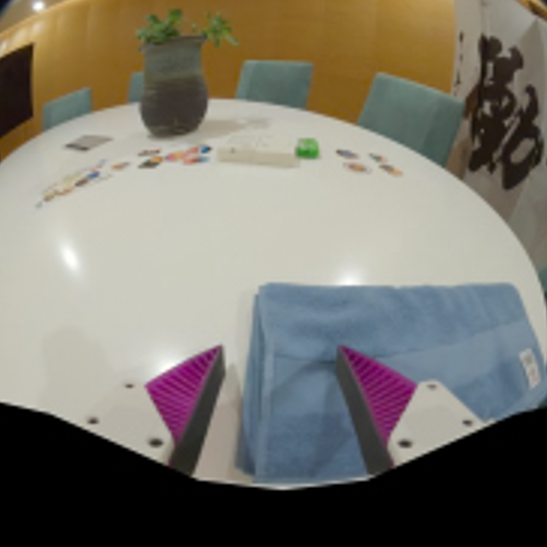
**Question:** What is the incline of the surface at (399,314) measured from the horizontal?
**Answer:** 17 deg

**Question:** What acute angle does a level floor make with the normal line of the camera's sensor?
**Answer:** 46 deg

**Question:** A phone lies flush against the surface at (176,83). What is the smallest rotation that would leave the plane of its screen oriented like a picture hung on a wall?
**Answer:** 11 deg

